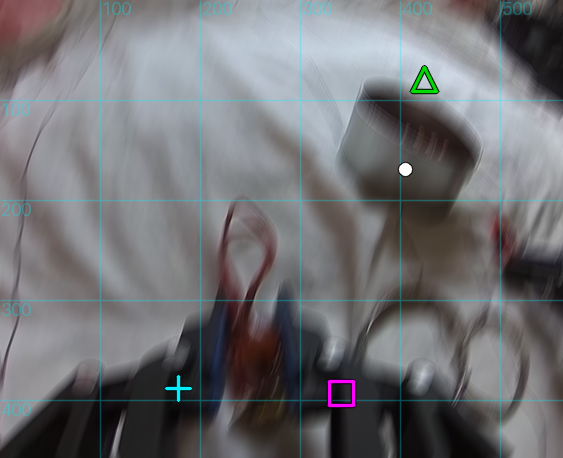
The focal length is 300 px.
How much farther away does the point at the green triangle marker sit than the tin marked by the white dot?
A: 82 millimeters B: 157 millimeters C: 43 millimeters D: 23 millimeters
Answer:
B
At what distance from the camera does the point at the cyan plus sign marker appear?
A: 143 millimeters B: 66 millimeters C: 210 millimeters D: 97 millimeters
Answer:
B
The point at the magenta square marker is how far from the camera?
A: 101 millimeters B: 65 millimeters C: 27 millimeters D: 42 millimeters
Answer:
B
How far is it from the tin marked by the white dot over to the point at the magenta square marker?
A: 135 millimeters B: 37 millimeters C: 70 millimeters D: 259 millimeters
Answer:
A
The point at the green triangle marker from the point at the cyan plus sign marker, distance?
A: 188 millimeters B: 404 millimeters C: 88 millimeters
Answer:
B
